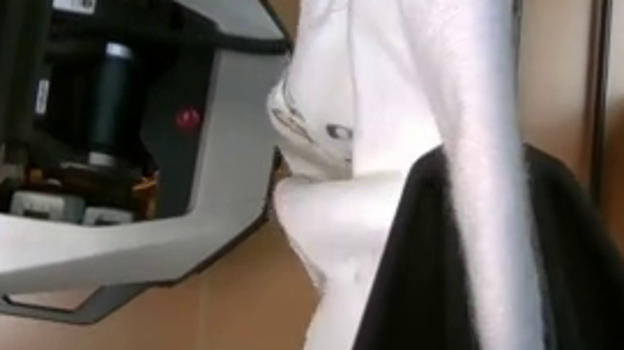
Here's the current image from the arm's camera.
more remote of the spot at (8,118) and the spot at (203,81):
The spot at (203,81)
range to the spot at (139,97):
1.069 m
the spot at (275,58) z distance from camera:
1.030 m
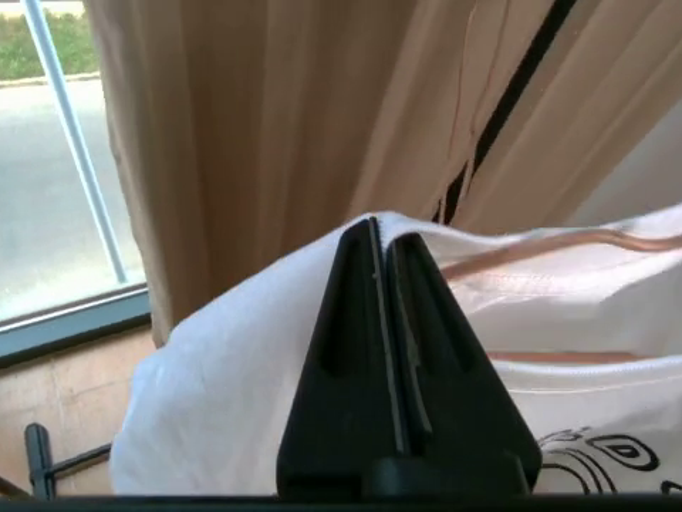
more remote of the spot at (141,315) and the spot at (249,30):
The spot at (141,315)
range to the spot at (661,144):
1.318 m
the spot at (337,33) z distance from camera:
0.674 m
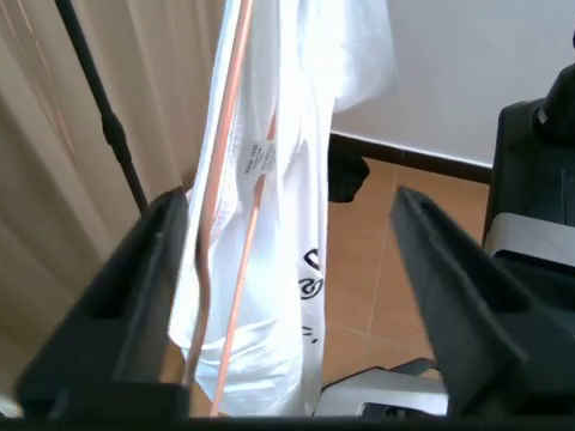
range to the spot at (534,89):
1.395 m
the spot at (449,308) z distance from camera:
0.131 m
